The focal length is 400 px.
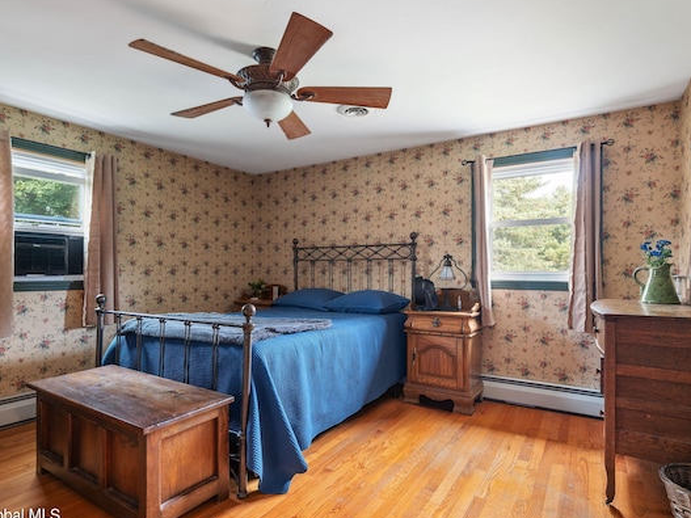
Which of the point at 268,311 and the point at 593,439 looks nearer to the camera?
the point at 593,439

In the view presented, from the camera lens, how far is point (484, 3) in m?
1.80

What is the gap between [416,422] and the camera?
296 cm

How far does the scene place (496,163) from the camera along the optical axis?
11.5ft

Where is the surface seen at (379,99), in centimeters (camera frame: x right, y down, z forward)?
(18, -85, 215)

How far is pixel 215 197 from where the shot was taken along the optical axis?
178 inches

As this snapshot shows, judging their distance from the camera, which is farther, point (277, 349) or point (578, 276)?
point (578, 276)

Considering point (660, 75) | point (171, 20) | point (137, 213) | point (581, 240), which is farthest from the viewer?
point (137, 213)

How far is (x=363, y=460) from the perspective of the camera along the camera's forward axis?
237cm

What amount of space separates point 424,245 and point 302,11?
243 centimetres

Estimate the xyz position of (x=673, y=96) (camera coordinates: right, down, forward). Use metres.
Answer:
(2.26, -1.12, 2.78)

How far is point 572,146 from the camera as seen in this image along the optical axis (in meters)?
3.19

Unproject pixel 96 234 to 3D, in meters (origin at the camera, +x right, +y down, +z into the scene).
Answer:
(-2.04, -0.20, 3.30)

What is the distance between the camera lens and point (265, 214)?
197 inches

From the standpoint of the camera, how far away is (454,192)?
369cm

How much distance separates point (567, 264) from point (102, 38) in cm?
349

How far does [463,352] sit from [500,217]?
1.26m

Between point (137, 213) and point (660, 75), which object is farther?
point (137, 213)

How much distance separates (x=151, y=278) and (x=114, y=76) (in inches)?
75.3

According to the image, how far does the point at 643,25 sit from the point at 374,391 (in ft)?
8.96

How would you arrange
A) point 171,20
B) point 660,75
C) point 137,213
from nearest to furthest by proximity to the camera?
point 171,20
point 660,75
point 137,213

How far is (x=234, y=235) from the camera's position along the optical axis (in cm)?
473

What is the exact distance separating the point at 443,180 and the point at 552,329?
1.59m
